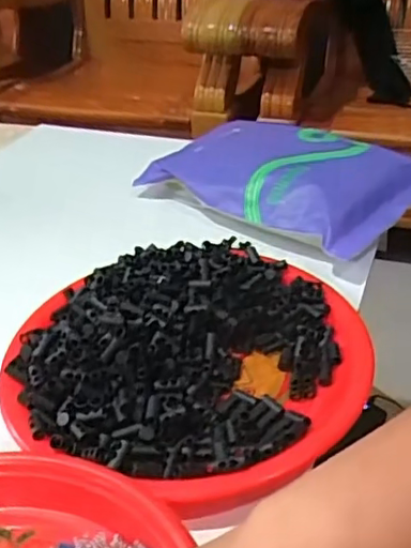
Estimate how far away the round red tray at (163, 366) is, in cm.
46.4
